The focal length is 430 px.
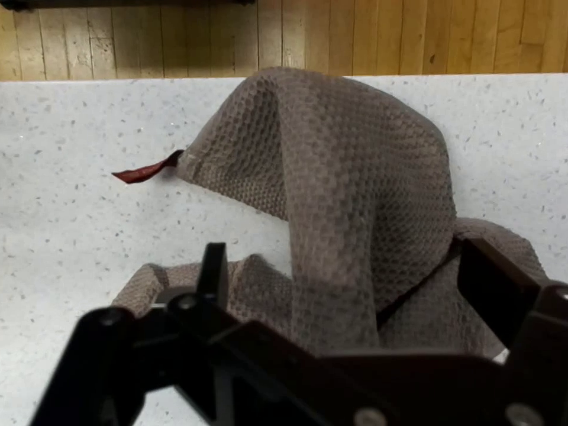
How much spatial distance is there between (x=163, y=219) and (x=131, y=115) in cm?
6.4

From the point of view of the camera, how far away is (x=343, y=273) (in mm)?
161

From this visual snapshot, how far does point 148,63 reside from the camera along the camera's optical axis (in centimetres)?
105.9

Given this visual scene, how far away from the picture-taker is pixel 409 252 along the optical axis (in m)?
0.22

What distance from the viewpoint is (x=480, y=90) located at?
0.26 metres

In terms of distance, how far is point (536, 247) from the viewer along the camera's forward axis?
0.924 ft

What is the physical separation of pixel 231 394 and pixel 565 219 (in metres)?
0.27

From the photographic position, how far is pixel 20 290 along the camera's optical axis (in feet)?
0.87

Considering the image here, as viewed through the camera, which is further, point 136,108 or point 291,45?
point 291,45

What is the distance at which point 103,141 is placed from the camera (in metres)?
0.25

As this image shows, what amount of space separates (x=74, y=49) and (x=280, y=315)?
3.452 ft

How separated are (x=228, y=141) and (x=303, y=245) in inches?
3.81

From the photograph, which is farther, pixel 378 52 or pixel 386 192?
pixel 378 52

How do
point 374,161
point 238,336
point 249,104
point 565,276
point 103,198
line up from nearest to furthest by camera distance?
1. point 238,336
2. point 374,161
3. point 249,104
4. point 103,198
5. point 565,276

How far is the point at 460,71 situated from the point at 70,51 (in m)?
0.99

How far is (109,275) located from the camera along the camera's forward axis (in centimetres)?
26.7

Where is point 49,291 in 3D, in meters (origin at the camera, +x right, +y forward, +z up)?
(-0.148, 0.267, -0.050)

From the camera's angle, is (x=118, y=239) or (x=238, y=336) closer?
(x=238, y=336)

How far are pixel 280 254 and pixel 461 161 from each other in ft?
0.40

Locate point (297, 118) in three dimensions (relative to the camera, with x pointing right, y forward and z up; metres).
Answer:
(0.006, 0.192, 0.042)

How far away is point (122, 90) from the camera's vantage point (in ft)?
0.79

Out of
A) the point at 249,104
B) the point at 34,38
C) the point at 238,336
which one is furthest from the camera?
the point at 34,38

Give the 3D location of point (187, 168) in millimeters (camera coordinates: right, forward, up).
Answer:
(-56, 246, 26)
